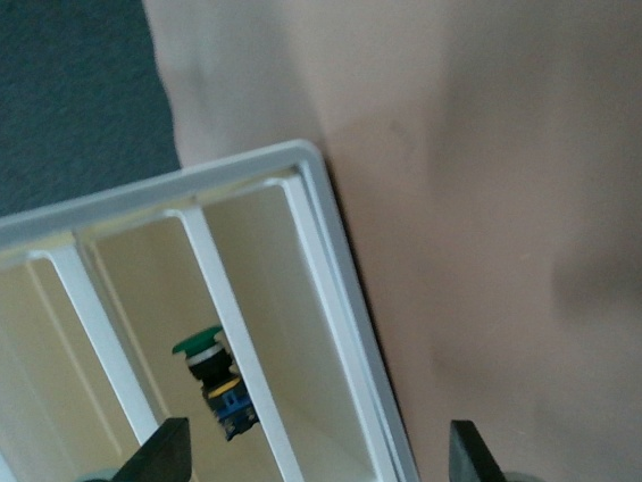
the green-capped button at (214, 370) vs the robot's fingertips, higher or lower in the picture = higher
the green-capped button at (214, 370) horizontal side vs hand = left
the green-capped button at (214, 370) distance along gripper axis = 15.4 cm
